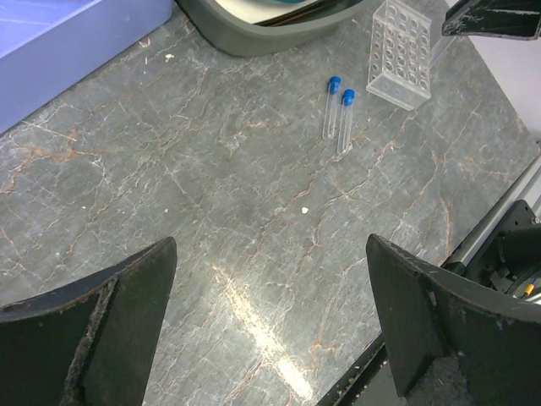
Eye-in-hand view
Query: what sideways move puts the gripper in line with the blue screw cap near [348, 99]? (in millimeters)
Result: 89 to the right
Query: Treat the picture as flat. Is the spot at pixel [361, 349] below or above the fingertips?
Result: below
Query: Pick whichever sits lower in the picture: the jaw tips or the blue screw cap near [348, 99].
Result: the jaw tips
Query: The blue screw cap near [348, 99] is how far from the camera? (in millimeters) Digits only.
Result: 393
